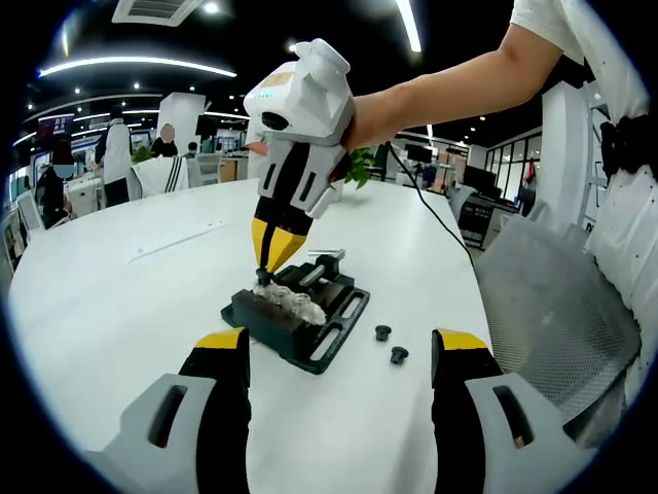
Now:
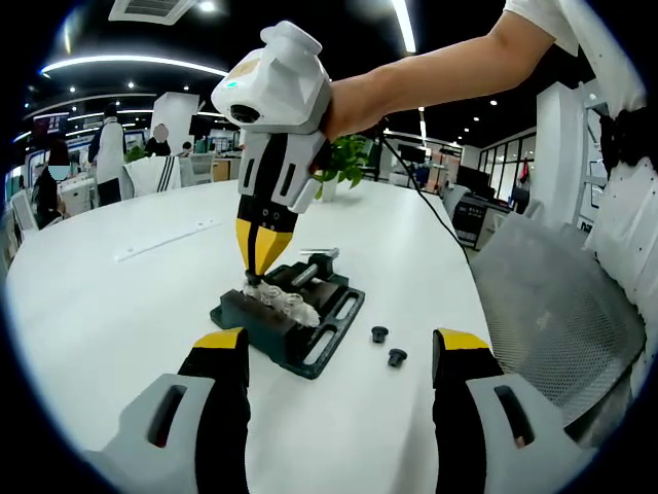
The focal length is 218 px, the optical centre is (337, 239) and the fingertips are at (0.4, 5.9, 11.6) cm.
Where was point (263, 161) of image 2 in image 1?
[284, 166]
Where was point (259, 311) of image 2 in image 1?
[269, 310]
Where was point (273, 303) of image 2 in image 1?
[283, 302]
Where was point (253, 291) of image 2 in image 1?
[263, 291]
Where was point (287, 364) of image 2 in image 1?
[295, 360]
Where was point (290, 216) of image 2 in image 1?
[306, 220]
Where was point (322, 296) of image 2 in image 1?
[328, 296]
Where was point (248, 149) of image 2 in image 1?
[270, 155]
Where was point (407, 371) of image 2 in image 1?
[408, 368]
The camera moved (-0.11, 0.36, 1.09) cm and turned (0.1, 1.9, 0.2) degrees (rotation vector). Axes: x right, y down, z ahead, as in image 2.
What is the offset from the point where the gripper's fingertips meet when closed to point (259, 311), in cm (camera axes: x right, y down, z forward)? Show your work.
Same point in image 1: (269, 310)
Lens distortion: small
With the camera's turn undone = (269, 310) rotated by (-0.1, -1.9, -0.2) degrees = (261, 311)
Shift in x = 261 - 259 = 2 px, too small to triangulate
Estimated depth ≈ 18.5 cm
Right of the camera ≈ -7.2 cm
Down from the camera ≈ 6.6 cm
Offset = (right, down, depth) - fingertips = (-7.2, 6.6, 18.5) - (0.4, 5.9, 11.6) = (-7.6, 0.7, 6.9) cm
If I closed now, would that point be between the fingertips? no
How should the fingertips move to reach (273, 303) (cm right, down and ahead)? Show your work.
Same point in image 1: (283, 302)
Lens distortion: small
With the camera's turn undone = (283, 302) rotated by (-0.1, -1.9, -0.2) degrees = (275, 303)
Shift in x = 275 - 273 = 2 px, too small to triangulate
Estimated depth ≈ 19.3 cm
Right of the camera ≈ -5.9 cm
Down from the camera ≈ 5.9 cm
Offset = (right, down, depth) - fingertips = (-5.9, 5.9, 19.3) - (0.4, 5.9, 11.6) = (-6.3, 0.0, 7.7) cm
If I closed now, would that point be between the fingertips? no
